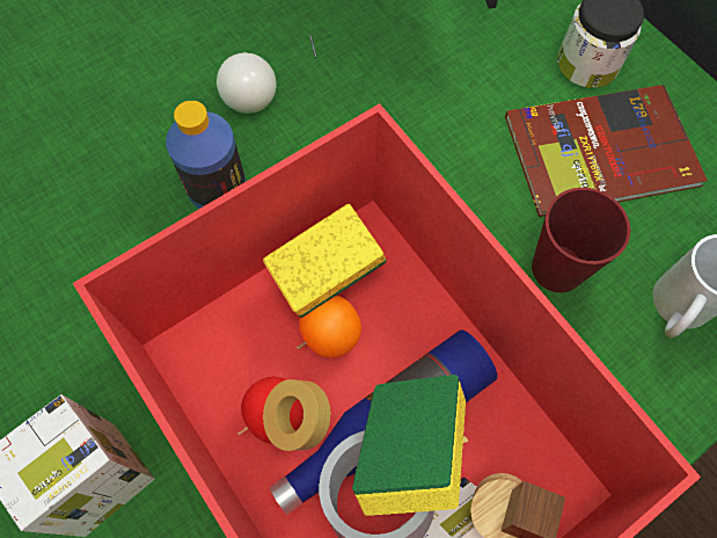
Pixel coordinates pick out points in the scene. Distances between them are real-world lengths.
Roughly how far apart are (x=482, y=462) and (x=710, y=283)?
313mm

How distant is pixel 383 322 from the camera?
2.373 ft

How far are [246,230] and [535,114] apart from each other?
1.249ft

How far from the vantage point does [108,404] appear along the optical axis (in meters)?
0.693

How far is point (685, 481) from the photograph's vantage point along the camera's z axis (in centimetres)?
50.2

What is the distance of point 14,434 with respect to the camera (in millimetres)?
549

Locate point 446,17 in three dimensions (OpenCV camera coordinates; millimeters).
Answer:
(112, -319, 884)

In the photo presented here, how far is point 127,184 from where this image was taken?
78.7 centimetres

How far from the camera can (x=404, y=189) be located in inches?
26.60

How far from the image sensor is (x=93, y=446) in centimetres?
54.5

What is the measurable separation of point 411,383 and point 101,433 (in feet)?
0.865

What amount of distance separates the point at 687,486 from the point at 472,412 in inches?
8.94

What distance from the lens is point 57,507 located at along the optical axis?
21.22 inches

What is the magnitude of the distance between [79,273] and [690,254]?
0.619m

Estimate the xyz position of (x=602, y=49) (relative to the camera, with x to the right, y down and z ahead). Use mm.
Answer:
(275, -247, 775)

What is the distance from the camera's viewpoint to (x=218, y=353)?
0.710 m

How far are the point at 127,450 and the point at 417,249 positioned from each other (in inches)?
13.58

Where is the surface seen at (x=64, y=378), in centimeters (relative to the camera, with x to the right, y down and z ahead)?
(-29.1, 10.9, 70.3)

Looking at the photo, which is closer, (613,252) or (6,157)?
(613,252)
